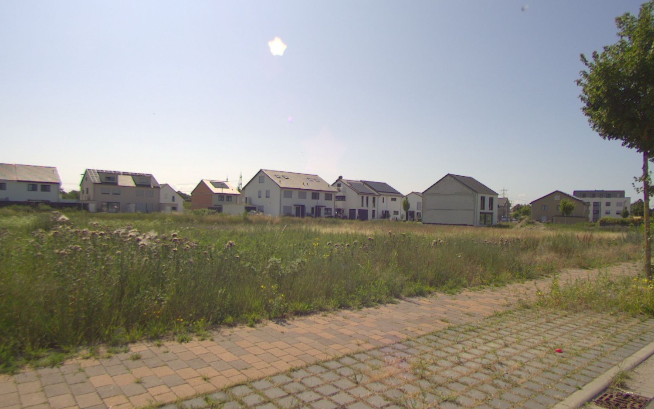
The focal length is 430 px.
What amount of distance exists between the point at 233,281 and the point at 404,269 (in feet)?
12.2

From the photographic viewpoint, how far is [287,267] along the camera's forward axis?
21.4 ft

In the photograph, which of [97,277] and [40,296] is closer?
[40,296]

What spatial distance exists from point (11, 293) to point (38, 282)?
0.25 metres

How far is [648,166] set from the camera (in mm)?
8594

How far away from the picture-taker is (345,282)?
6995mm

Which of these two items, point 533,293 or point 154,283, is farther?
point 533,293

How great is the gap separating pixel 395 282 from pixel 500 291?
81.4 inches

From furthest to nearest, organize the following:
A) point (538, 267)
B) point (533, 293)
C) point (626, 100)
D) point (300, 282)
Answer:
1. point (538, 267)
2. point (626, 100)
3. point (533, 293)
4. point (300, 282)

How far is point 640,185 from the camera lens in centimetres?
862

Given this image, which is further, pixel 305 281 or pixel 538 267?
pixel 538 267

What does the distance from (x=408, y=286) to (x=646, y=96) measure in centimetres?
555

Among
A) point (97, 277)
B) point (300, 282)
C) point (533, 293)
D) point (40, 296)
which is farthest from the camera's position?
point (533, 293)

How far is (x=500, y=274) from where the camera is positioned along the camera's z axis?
31.2 feet

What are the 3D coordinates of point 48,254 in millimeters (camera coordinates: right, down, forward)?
(-3593, 627, 5538)

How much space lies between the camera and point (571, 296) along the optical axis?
7685 millimetres

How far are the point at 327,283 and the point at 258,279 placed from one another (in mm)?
1138

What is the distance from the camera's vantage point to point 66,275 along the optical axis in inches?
183

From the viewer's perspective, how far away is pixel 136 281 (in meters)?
5.21

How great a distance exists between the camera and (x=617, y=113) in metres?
8.59

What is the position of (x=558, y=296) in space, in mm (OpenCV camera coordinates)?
(3922, 1497, 7299)

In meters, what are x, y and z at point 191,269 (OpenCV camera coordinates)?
(-1.77, 0.82, 5.59)

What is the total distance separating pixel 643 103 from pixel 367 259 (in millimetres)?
6372
